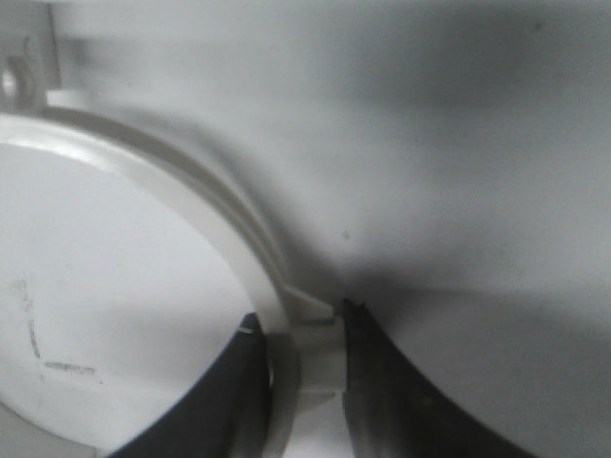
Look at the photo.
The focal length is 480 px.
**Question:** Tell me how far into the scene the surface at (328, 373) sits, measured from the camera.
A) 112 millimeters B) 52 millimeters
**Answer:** A

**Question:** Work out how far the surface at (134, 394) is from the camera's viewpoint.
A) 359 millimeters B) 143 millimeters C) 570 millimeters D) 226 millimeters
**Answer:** B

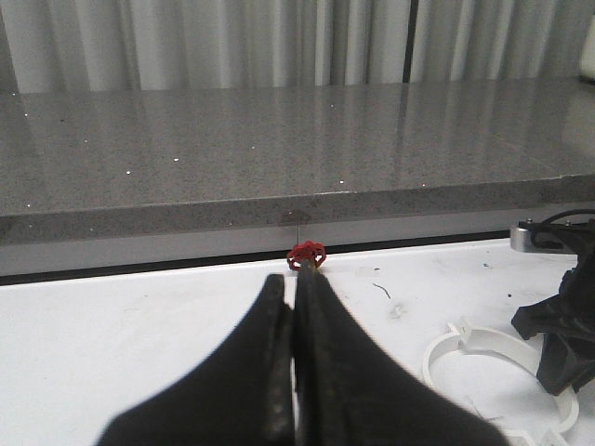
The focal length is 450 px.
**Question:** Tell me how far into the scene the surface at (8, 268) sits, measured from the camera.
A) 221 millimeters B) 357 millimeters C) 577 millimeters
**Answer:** C

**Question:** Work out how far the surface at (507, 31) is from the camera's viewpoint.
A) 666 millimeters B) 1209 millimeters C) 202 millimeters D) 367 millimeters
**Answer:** B

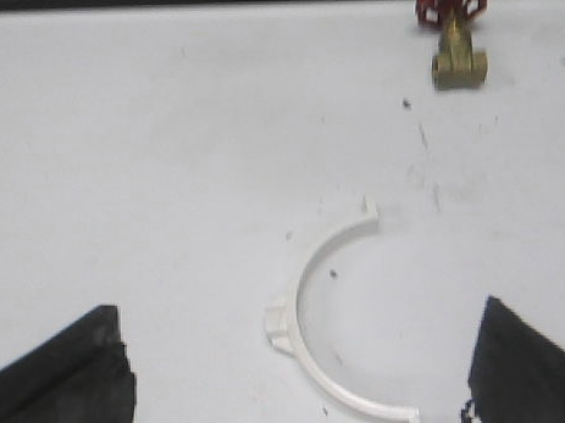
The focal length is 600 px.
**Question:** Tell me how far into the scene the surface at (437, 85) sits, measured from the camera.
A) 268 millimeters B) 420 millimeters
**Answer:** B

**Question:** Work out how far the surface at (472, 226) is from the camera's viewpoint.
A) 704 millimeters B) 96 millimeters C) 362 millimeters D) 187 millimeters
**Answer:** C

